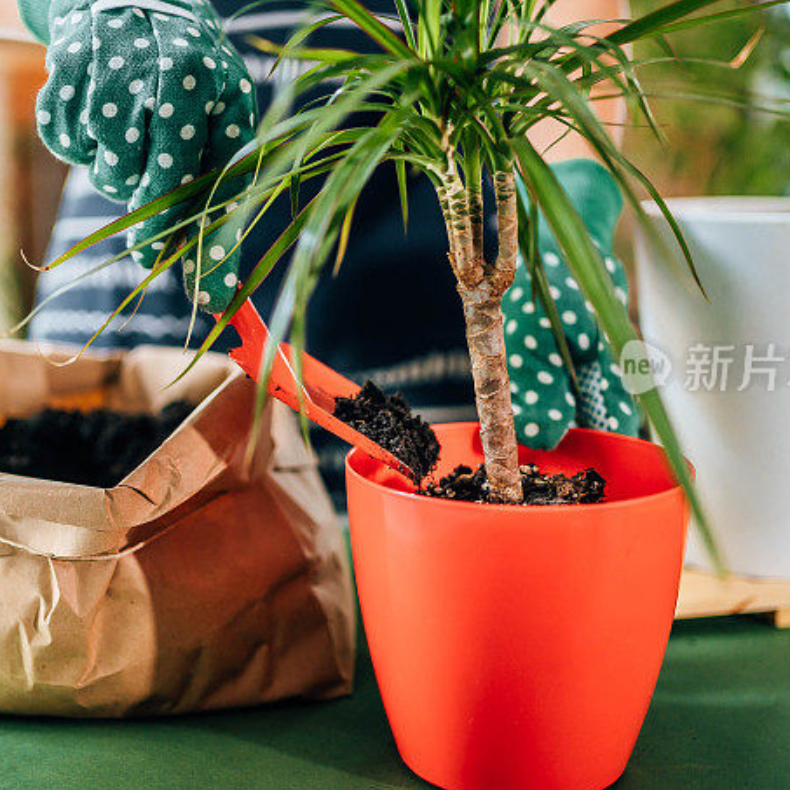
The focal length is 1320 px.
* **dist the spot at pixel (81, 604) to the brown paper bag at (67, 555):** 0.031 m
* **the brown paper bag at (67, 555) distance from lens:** 0.671 m
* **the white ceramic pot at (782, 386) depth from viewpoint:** 0.777 m
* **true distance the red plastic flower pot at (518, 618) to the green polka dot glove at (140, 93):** 0.297 m
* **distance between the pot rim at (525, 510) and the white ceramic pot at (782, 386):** 0.275 m
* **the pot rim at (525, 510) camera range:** 0.579 m
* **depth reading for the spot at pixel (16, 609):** 0.688 m
